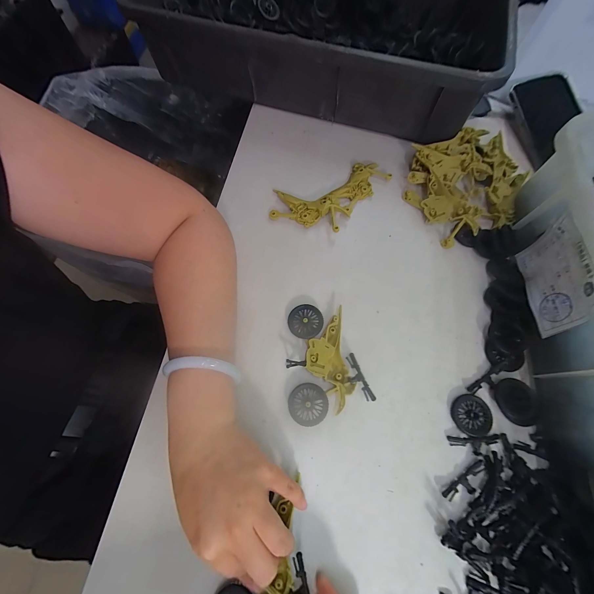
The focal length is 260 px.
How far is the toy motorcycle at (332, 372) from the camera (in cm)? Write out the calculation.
Edge pixels: (310, 304), (310, 427)
Real span ≈ 12.7 cm
Apparent span = 427 - 304 = 123 px
Depth = focal length * real span / apparent span = 260 * 12.7 / 123 = 26.8 cm
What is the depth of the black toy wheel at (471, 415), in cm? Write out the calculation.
Edge pixels: (471, 394), (471, 438)
Real span ≈ 4.3 cm
Apparent span = 438 - 394 = 44 px
Depth = focal length * real span / apparent span = 260 * 4.3 / 44 = 25.4 cm
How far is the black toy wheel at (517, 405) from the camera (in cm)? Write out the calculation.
Edge pixels: (515, 378), (515, 424)
Real span ≈ 4.5 cm
Apparent span = 424 - 378 = 46 px
Depth = focal length * real span / apparent span = 260 * 4.5 / 46 = 25.4 cm
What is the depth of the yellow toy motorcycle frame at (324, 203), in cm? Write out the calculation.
Edge pixels: (269, 217), (391, 177)
Real span ≈ 17.0 cm
Apparent span = sqrt((391 - 269)^2 + (217 - 177)^2) = 128 px
Depth = focal length * real span / apparent span = 260 * 17.0 / 128 = 34.5 cm
